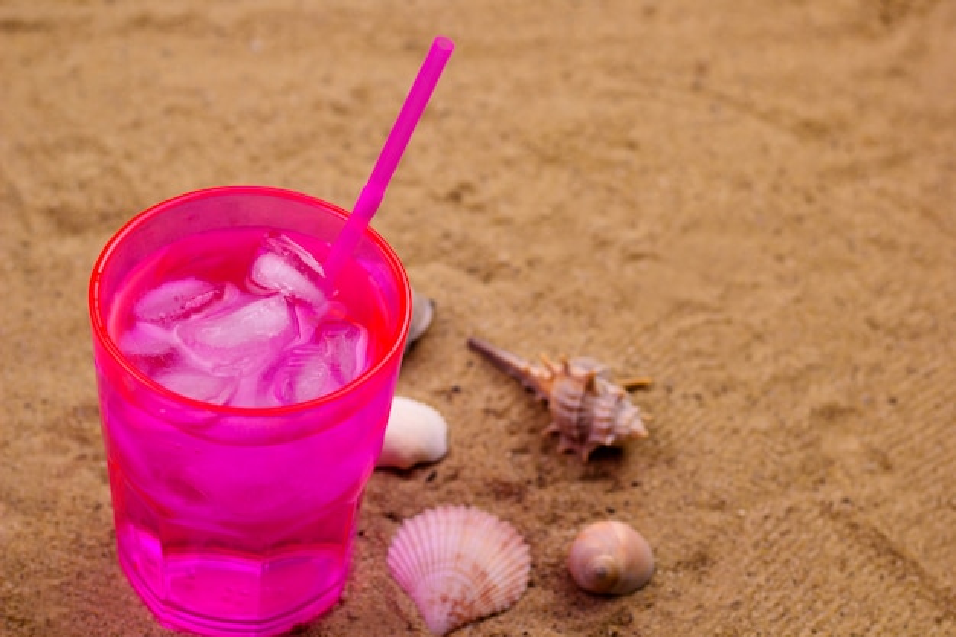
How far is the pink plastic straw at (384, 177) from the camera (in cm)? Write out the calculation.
Edges: (448, 38), (326, 285)
Actual size ≈ 7.9 cm
Size in the image = √((448 − 326)² + (285 − 38)²) = 275 px
Focal length ≈ 1930 px
Depth = focal length × actual size / size in the image = 1930 × 7.9 / 275 = 55.4 cm
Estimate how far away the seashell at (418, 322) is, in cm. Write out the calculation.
Edges: (412, 288), (406, 347)
Actual size ≈ 2.2 cm
Size in the image = √((412 − 406)² + (347 − 288)²) = 59 px
Depth = focal length × actual size / size in the image = 1930 × 2.2 / 59 = 72.0 cm
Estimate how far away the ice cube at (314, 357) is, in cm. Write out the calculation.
Edges: (268, 404), (364, 328)
Actual size ≈ 3.5 cm
Size in the image = √((364 − 268)² + (404 − 328)²) = 122 px
Depth = focal length × actual size / size in the image = 1930 × 3.5 / 122 = 55.4 cm
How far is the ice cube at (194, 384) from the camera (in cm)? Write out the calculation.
Edges: (155, 376), (233, 393)
Actual size ≈ 2.3 cm
Size in the image = √((233 − 155)² + (393 − 376)²) = 80 px
Depth = focal length × actual size / size in the image = 1930 × 2.3 / 80 = 55.5 cm
